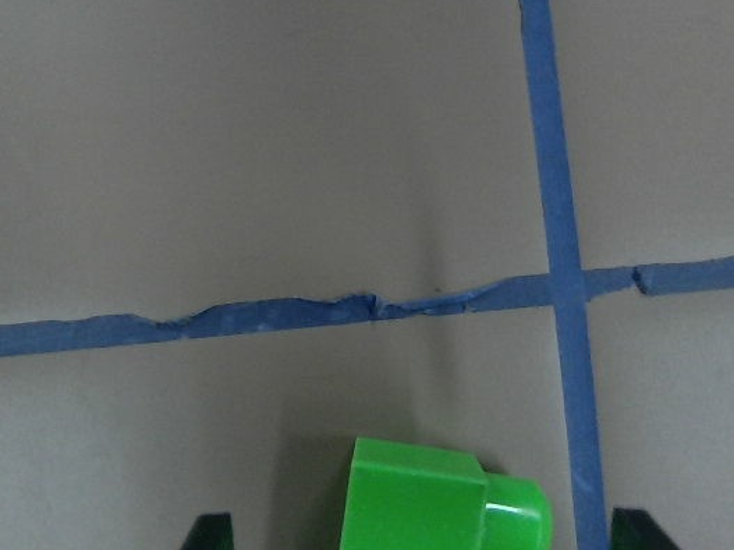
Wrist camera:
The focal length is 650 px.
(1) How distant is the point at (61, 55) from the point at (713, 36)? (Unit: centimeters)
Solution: Just about 20.6 cm.
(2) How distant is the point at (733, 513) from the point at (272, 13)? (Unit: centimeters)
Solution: Just about 21.4 cm.
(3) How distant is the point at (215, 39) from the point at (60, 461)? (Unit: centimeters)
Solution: Just about 14.3 cm.
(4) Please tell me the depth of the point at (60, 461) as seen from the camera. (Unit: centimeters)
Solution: It's 20.4 cm away.
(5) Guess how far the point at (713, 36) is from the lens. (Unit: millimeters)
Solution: About 204 mm from the camera.
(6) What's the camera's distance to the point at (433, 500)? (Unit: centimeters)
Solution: 17.0 cm.
